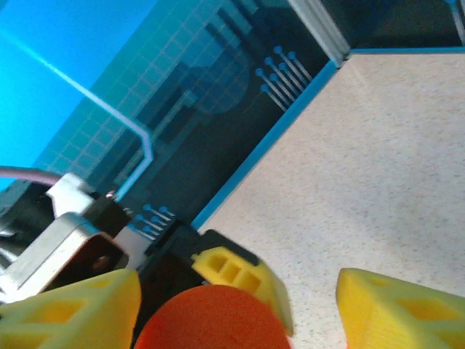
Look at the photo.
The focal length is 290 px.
1. how far away is the orange cap @ (x=211, y=324) from the camera in this shot
Reply in plain English.
88 millimetres from the camera.
2. What left-right and up-down translation of the end effector aligns it with the orange cap @ (x=211, y=324), leaving depth alone? Reply in plain English.
Needs 8 millimetres left and 7 millimetres down to point at the orange cap @ (x=211, y=324).
